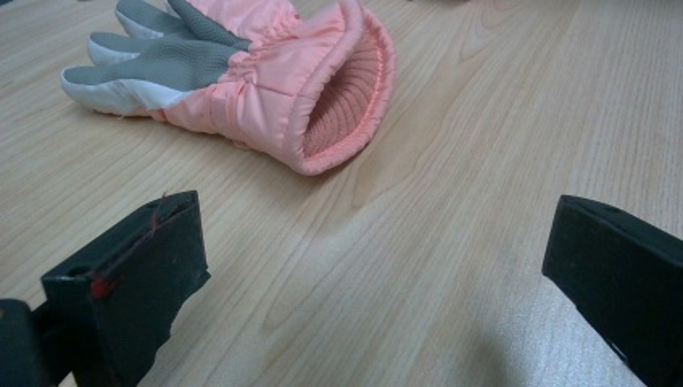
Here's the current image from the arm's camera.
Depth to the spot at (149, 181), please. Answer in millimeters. 172 mm
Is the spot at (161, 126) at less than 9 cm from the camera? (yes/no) no
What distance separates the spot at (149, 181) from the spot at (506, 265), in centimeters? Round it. 16 cm
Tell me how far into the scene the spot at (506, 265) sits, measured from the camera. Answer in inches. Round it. 5 in
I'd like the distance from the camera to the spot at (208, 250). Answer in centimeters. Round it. 14 cm
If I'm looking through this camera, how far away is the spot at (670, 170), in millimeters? 146 mm
